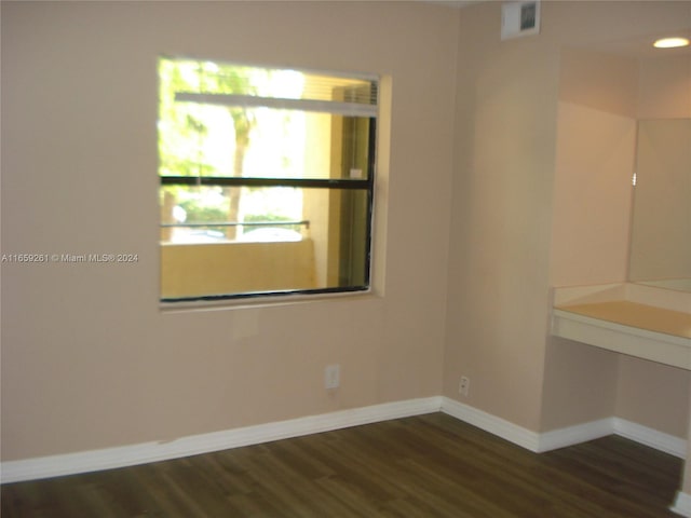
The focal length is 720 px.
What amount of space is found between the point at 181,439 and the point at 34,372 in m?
0.84

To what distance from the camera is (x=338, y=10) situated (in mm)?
4027

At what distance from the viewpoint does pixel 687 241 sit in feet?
13.1

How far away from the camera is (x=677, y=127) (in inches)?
160

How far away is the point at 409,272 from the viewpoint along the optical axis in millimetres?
4492

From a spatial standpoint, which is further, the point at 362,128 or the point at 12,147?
the point at 362,128

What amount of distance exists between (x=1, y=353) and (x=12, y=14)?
1533 mm

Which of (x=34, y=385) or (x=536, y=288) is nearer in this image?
(x=34, y=385)

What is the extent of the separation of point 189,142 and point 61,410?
1.48 metres

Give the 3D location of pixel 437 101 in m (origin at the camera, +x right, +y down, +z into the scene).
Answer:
(0.57, -0.98, 4.47)

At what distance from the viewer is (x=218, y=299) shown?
3916mm

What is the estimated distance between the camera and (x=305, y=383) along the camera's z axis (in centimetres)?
415

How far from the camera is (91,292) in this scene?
3.49 metres

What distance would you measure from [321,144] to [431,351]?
1.52 meters

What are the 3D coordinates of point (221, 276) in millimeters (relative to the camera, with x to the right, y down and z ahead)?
(-682, 98, 3963)

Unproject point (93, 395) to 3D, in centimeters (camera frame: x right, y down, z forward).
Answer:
(-124, 67, 354)

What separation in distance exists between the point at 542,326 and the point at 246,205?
178cm

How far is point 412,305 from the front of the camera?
14.9 feet

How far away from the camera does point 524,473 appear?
149 inches

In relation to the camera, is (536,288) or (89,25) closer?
(89,25)

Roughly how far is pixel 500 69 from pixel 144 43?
203 centimetres
